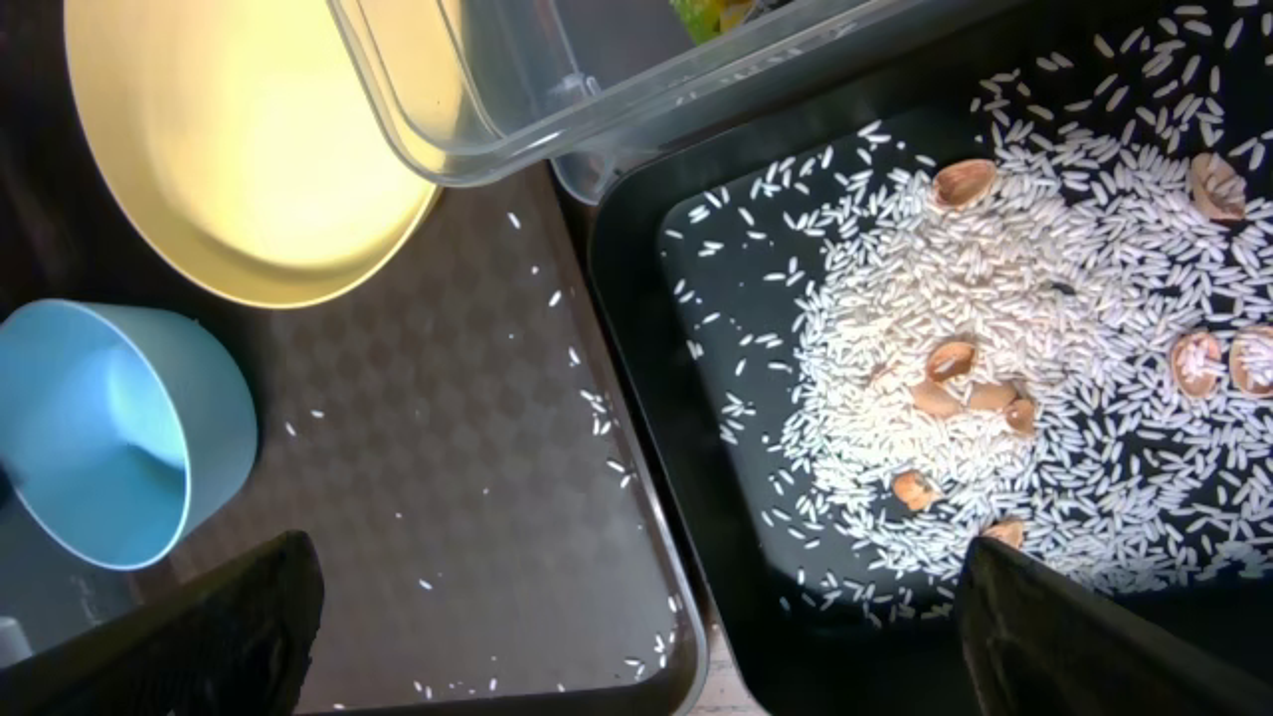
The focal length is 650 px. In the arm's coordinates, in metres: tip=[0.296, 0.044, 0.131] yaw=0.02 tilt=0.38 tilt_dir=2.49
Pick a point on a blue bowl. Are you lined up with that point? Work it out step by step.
Blue bowl: pixel (126, 398)
Spot straight below the gripper: (750, 380)
Error right in the image ≈ -0.308 m
Error up in the image ≈ -0.033 m
Image right, in the arm's axes = (cos(yaw), sin(yaw)) = (cos(0.02), sin(0.02)) = (1.000, 0.020)
Image up, in the arm's axes = (-sin(yaw), cos(yaw)) = (-0.020, 1.000)
Move = error right · image right + error up · image up = -0.308 · (1.000, 0.020) + (-0.033) · (-0.020, 1.000) = (-0.307, -0.039) m
Target = tip + move = (0.296, 0.044) + (-0.307, -0.039) = (-0.011, 0.005) m
Distance to move = √((-0.307)² + (-0.039)²) = 0.309 m
Lined up (within 0.02 m)? 0.309 ≥ 0.02, so no
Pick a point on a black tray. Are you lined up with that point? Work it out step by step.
Black tray: pixel (824, 665)
Spot straight below the gripper: (750, 380)
Error right in the image ≈ 0.031 m
Error up in the image ≈ -0.099 m
Image right, in the arm's axes = (cos(yaw), sin(yaw)) = (cos(0.02), sin(0.02)) = (1.000, 0.020)
Image up, in the arm's axes = (-sin(yaw), cos(yaw)) = (-0.020, 1.000)
Move = error right · image right + error up · image up = 0.031 · (1.000, 0.020) + (-0.099) · (-0.020, 1.000) = (0.033, -0.098) m
Target = tip + move = (0.296, 0.044) + (0.033, -0.098) = (0.329, -0.054) m
Distance to move = √(0.033² + (-0.098)²) = 0.103 m
Lined up (within 0.02 m)? 0.103 ≥ 0.02, so no
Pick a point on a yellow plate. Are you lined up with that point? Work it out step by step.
Yellow plate: pixel (267, 191)
Spot straight below the gripper: (750, 380)
Error right in the image ≈ -0.201 m
Error up in the image ≈ 0.066 m
Image right, in the arm's axes = (cos(yaw), sin(yaw)) = (cos(0.02), sin(0.02)) = (1.000, 0.020)
Image up, in the arm's axes = (-sin(yaw), cos(yaw)) = (-0.020, 1.000)
Move = error right · image right + error up · image up = -0.201 · (1.000, 0.020) + 0.066 · (-0.020, 1.000) = (-0.202, 0.062) m
Target = tip + move = (0.296, 0.044) + (-0.202, 0.062) = (0.094, 0.106) m
Distance to move = √((-0.202)² + 0.062²) = 0.211 m
Lined up (within 0.02 m)? 0.211 ≥ 0.02, so no
